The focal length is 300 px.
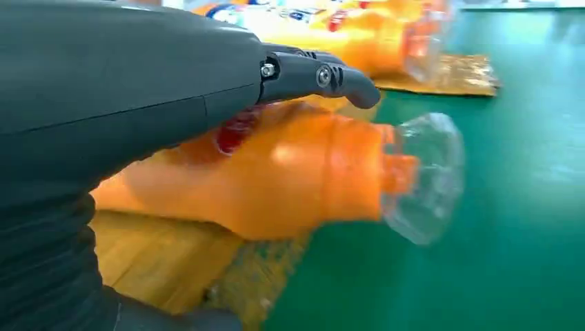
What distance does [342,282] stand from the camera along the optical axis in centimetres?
14.5

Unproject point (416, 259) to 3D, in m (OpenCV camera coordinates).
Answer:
(0.061, 0.048, 0.152)

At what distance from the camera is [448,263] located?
0.15m

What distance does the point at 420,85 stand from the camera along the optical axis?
30.7 cm

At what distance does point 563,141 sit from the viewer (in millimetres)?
220

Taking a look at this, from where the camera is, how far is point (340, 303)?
137 mm

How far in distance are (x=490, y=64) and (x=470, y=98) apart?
0.10 metres

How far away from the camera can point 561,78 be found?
30.4 cm

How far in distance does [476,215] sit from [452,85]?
0.18m

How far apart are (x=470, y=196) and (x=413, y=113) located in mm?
115

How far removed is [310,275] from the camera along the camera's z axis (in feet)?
0.49

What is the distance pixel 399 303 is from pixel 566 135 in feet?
0.67

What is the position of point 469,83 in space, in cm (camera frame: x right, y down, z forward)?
(17.8, -8.7, 30.3)

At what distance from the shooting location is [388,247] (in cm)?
15.9

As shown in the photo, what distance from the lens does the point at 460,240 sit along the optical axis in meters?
0.16

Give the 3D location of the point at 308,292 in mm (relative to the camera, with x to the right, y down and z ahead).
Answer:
(5, 61, 143)

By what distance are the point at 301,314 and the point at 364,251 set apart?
1.86 inches
